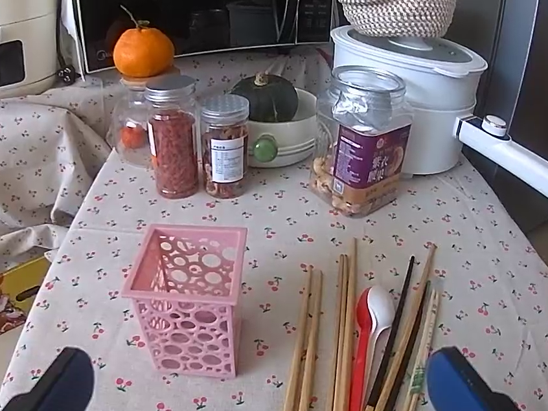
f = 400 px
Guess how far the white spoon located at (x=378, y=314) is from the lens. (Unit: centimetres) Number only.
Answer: 34
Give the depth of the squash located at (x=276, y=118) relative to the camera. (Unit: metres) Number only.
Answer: 0.52
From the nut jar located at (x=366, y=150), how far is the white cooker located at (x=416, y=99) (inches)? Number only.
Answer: 5
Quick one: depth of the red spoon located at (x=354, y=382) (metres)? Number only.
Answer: 0.30
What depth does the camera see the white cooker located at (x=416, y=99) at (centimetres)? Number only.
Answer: 46
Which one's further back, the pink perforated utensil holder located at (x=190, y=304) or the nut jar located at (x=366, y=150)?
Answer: nut jar
